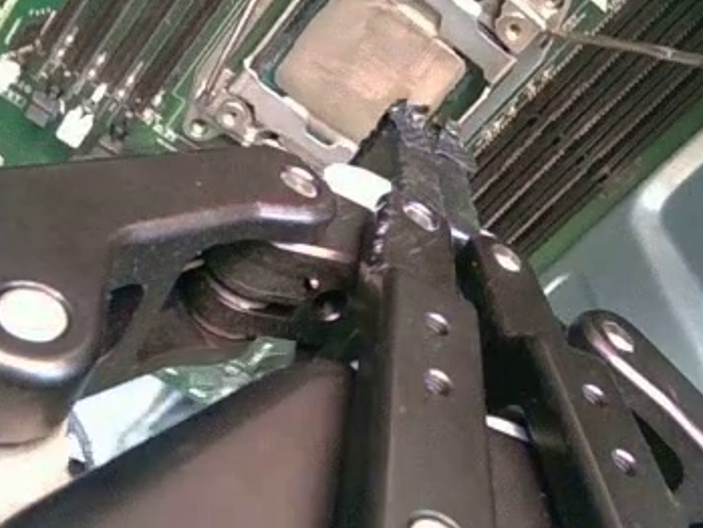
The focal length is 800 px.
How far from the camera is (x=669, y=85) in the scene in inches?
9.02

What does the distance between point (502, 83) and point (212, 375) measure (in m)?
0.148

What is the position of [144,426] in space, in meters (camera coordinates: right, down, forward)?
(-0.085, 0.066, 0.334)

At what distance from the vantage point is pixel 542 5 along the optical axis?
21.7 cm

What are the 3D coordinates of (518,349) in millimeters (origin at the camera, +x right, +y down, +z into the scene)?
(21, 11, 102)

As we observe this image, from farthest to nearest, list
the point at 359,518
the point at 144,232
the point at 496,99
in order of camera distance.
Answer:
the point at 496,99 > the point at 144,232 > the point at 359,518

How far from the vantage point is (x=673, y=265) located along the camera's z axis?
0.224 metres

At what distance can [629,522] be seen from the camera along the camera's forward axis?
2.99 inches

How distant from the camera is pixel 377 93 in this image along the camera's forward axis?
22.5 centimetres

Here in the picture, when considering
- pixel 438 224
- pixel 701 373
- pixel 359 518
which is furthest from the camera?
pixel 701 373

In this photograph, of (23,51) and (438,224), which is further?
(23,51)

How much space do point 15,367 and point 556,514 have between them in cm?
5.4

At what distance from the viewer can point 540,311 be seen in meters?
0.115

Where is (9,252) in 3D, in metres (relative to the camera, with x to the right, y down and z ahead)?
(-0.031, -0.001, 0.073)

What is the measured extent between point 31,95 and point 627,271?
184 mm

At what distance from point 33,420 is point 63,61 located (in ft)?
0.586

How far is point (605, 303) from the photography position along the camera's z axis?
9.30 inches

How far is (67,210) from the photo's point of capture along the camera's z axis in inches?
3.23

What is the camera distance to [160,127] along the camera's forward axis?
241mm

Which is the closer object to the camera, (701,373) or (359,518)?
(359,518)

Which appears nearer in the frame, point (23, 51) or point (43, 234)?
point (43, 234)

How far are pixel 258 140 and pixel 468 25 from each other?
0.070m

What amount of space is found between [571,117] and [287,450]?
18.4 cm
